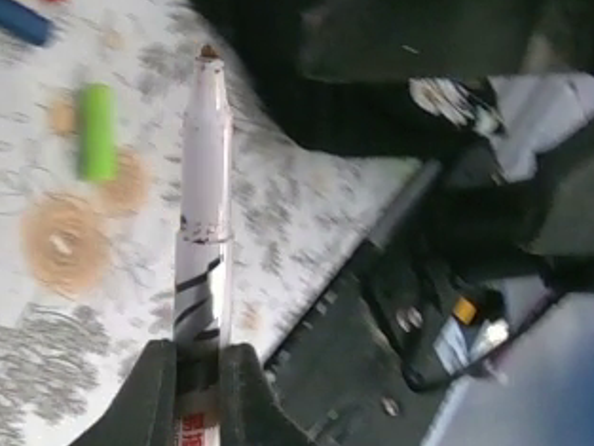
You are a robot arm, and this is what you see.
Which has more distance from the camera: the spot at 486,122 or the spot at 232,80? The spot at 486,122 is the farther one.
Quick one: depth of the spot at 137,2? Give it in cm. Maybe 37.4 cm.
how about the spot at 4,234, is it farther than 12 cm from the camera yes
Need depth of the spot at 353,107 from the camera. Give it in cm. Roughly 44.8 cm from the viewpoint.
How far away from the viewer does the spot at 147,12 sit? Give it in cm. Roughly 37.7 cm.
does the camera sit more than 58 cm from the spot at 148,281 no
